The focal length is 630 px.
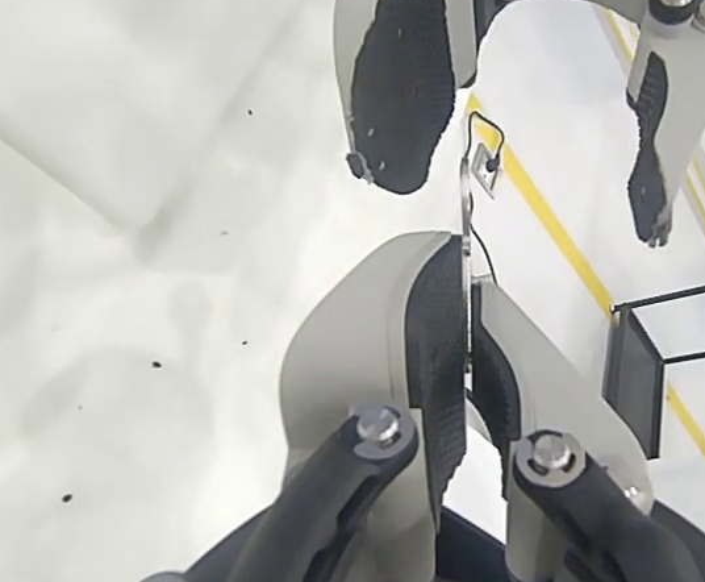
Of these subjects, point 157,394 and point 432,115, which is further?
point 157,394

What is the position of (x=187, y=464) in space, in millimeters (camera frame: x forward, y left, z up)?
(214, 52, -56)

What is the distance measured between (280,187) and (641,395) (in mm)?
2312

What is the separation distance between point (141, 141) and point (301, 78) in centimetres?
9.1

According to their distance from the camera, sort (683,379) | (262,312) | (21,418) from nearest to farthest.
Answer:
(21,418) → (262,312) → (683,379)

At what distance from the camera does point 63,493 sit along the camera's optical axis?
18.6 cm

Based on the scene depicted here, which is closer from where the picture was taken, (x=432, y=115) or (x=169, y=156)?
(x=432, y=115)

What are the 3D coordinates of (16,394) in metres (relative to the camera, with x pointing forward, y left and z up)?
(0.182, 0.087, -0.027)

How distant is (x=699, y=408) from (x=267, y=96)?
3477mm

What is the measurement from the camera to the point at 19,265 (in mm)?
189

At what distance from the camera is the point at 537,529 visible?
0.08m

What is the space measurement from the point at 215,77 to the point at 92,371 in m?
0.12

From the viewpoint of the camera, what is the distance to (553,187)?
218.8 cm

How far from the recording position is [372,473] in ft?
0.27

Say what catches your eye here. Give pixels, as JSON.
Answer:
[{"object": "thin silver key", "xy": [464, 190]}]

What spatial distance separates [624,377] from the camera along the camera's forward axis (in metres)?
2.17

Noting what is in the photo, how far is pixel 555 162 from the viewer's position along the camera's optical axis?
88.57 inches

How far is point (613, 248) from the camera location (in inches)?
100.58
